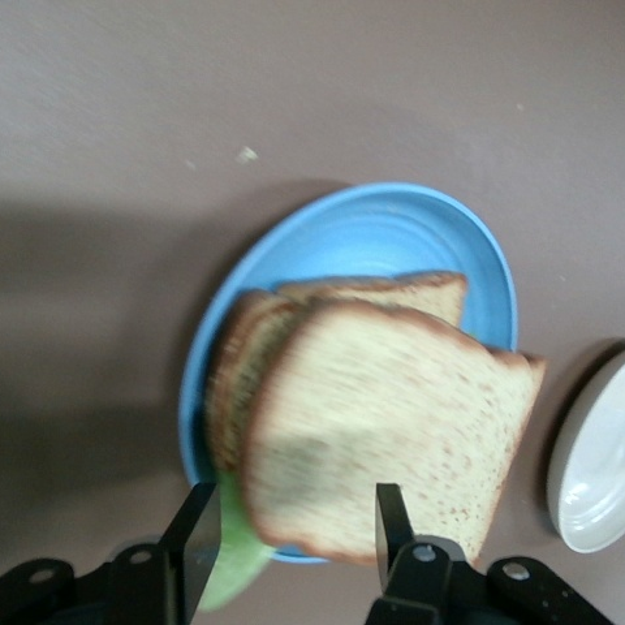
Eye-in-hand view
Is the pointing axis of your fingers within 49 mm of the top slice at (388, 431)? Return a boolean. true
Robot self-check: advance 70 mm in gripper direction; still short of the lettuce at (227, 565)? Return a boolean. false
Align with the lettuce at (227, 565): left or right? left
The plate at (401, 220) sideways from the fingers: how far (mm)? 47 right
How much farther forward along the gripper's axis is the top slice at (388, 431) than the fingertips (mm)? 50
Which way in the onboard image, up or down, gets the tool pointing at the lettuce at (227, 565)? down
With 200 mm more along my pointing direction, would I still be short of the plate at (401, 220)? Return a boolean. false
